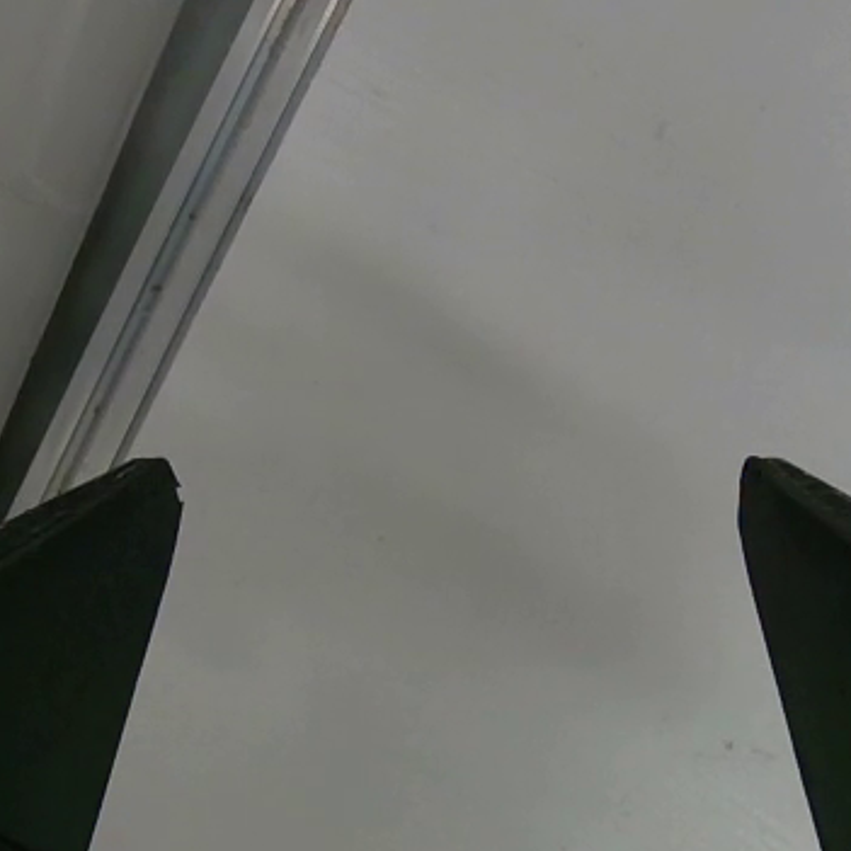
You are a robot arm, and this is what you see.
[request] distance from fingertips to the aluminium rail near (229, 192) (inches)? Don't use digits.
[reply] eight inches
